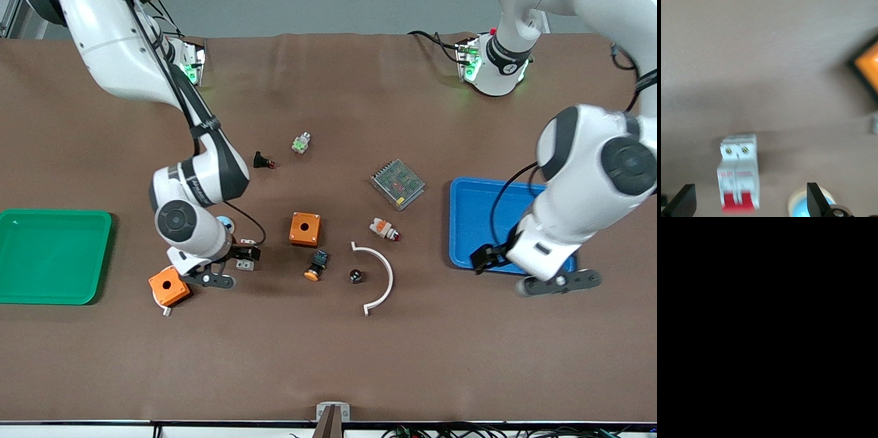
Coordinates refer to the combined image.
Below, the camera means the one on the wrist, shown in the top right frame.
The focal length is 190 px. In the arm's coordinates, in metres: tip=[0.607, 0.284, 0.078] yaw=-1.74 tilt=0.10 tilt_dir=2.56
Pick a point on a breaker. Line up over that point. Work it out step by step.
Breaker: at (738, 176)
Where the gripper would land: (753, 173)
Gap right in the picture ~ -0.015 m
Gap up in the picture ~ -0.003 m
Picture right, in the arm's axes = (cos(yaw), sin(yaw)) = (cos(-1.74), sin(-1.74)) = (-0.168, -0.986)
Picture up, in the arm's axes = (-sin(yaw), cos(yaw)) = (0.986, -0.168)
Move = gap right * picture right + gap up * picture up = -0.015 * (-0.168, -0.986) + (-0.003) * (0.986, -0.168) = (0.000, 0.015) m
Target = tip + move = (0.607, 0.284) + (0.000, 0.015) = (0.607, 0.299) m
Distance to move = sqrt(0.000**2 + 0.015**2) = 0.015 m
Lined up already (within 0.02 m)? 0.015 < 0.02, so yes
